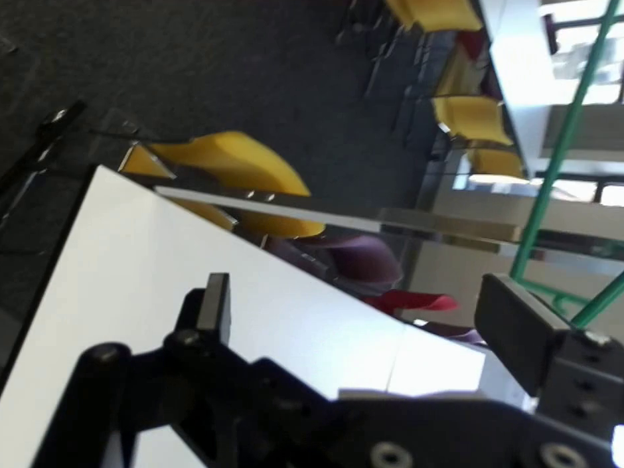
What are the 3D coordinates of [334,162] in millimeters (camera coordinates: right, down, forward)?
(129, -424, 2740)

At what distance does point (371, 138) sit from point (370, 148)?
6.5cm

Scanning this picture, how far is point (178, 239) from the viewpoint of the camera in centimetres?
90.2

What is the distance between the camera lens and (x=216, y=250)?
3.269 ft

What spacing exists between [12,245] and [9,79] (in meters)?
0.49

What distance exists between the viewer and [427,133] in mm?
3840

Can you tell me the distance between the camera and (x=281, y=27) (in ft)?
7.09

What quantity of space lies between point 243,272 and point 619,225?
11.120 ft

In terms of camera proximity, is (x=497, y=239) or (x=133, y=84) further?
(x=133, y=84)

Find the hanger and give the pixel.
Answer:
(557,155)

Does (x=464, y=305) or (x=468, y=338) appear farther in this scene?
(x=464, y=305)

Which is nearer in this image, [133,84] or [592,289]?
[133,84]

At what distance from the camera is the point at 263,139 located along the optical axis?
7.119 ft

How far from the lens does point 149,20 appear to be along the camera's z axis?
1.57 m

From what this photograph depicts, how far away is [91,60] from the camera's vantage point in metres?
1.42

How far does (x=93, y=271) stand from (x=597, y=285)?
3598mm

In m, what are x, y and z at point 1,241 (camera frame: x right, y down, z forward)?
(-0.923, 0.022, 1.261)

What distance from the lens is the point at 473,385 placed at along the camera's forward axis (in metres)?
3.15
